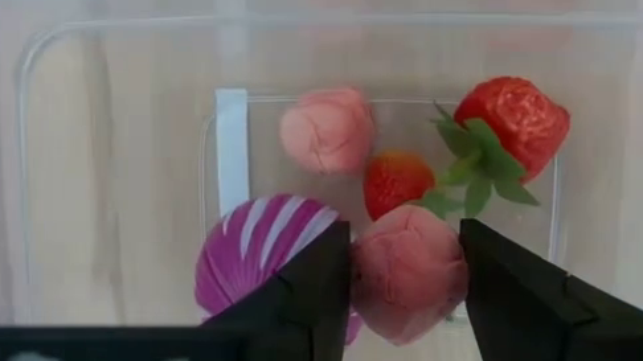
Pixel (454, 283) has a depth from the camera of 9.1 centimetres.
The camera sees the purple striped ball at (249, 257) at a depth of 12.0 centimetres.
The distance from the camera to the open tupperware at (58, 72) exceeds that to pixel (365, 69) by 2.8 centimetres.
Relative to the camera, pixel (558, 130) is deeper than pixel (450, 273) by 2.1 centimetres.
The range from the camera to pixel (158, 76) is 16.5 centimetres.
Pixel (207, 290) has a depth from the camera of 12.5 centimetres.
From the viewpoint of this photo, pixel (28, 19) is 17.5 centimetres away.
